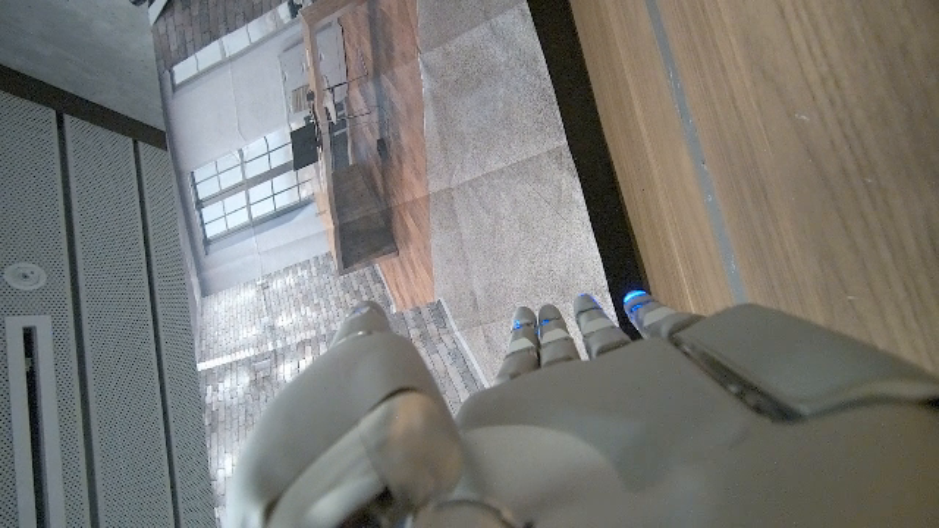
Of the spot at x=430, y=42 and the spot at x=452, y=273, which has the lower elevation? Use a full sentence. Of the spot at x=430, y=42 and the spot at x=452, y=273, the spot at x=430, y=42 is lower.
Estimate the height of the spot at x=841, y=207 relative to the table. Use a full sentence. Relative to the table, the height of the spot at x=841, y=207 is 0.0in.
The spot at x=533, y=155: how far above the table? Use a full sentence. The spot at x=533, y=155 is 4.5in above the table.
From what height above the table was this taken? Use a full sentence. The lens's height over the table is 5.3in.
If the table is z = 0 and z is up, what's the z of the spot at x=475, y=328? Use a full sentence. Measured up from the table, the spot at x=475, y=328 is at 10.2in.
